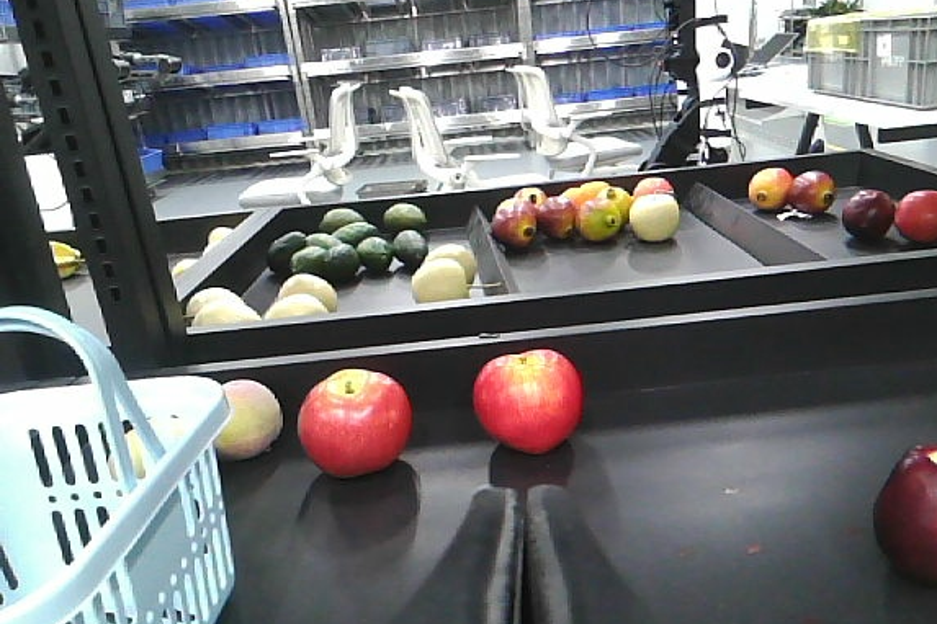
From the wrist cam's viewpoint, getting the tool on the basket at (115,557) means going down.
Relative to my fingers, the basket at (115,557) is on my left.
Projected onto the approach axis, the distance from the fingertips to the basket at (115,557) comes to 22.4 cm.
